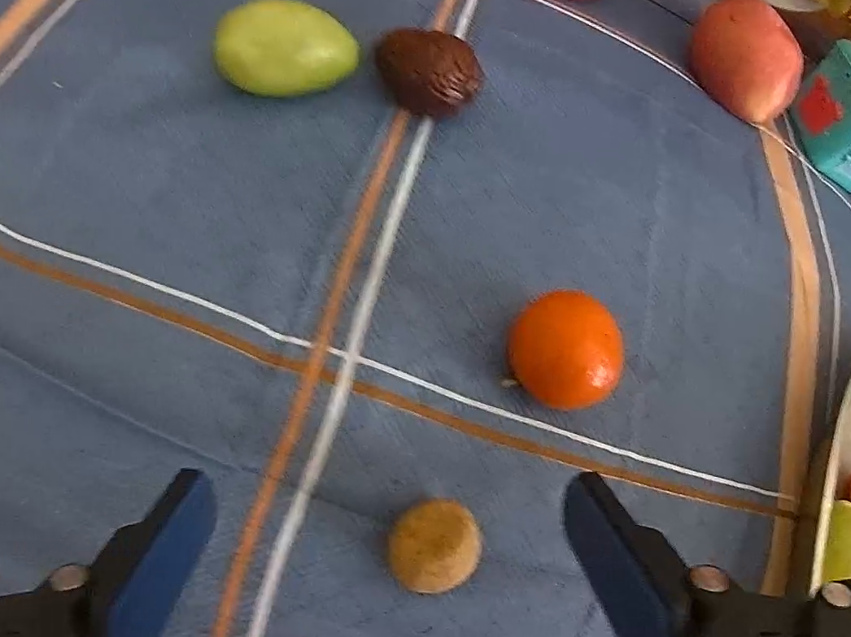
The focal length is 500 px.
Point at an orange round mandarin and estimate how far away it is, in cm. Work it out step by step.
Pixel: (565, 349)
Edges: (565, 289), (565, 410)
Size in pixels = 410 - 289 = 121 px
Actual size ~ 3.5 cm
Depth = focal length * actual size / size in pixels = 500 * 3.5 / 121 = 14.5 cm
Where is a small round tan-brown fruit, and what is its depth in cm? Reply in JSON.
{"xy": [433, 546], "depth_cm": 11.9}
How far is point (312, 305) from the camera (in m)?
0.15
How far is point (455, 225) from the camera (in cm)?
16.7
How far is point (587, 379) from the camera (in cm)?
13.3
